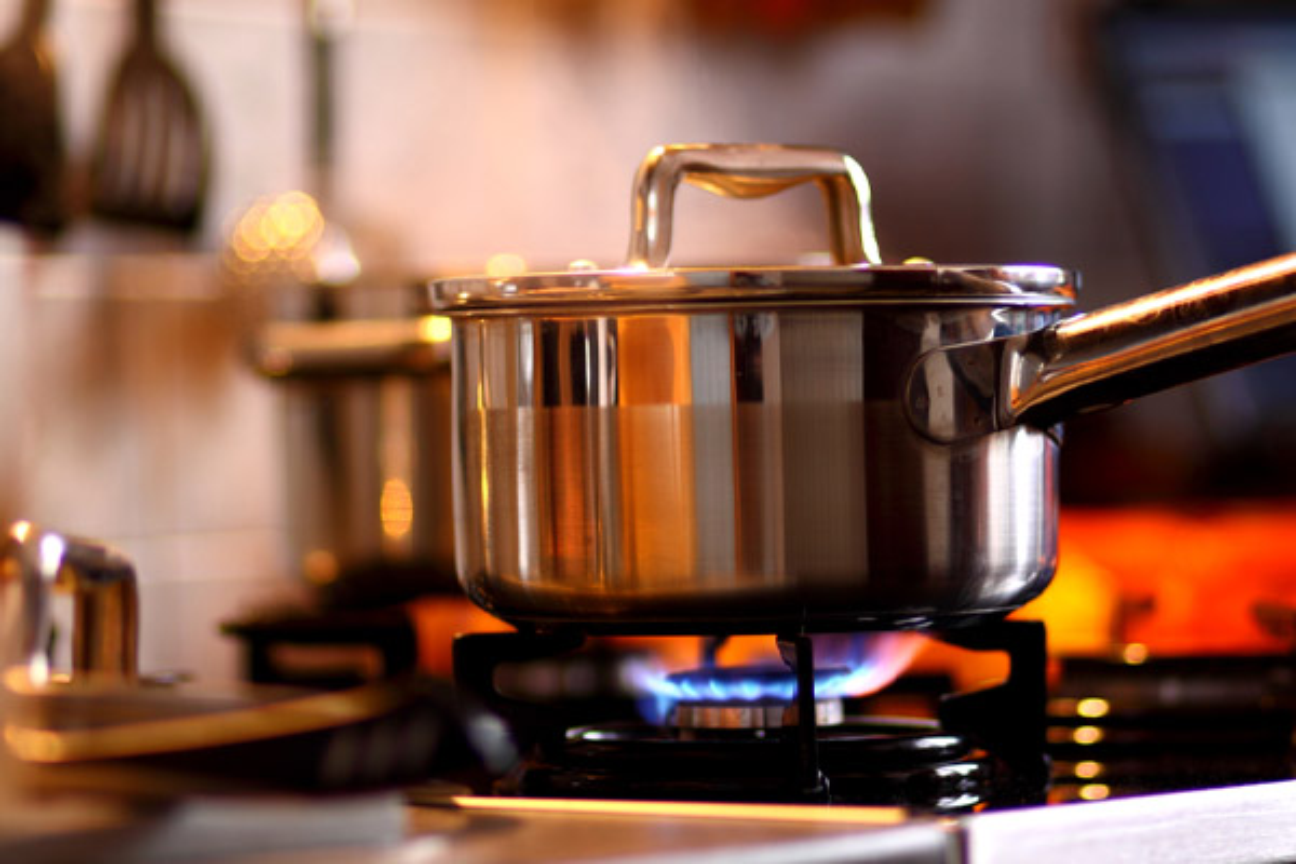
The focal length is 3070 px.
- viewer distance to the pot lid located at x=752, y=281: 796 mm
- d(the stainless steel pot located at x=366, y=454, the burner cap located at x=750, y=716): 474 mm
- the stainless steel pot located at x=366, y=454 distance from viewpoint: 1301 mm
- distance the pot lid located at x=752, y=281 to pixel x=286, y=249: 697 mm
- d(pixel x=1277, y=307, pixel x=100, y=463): 785 mm
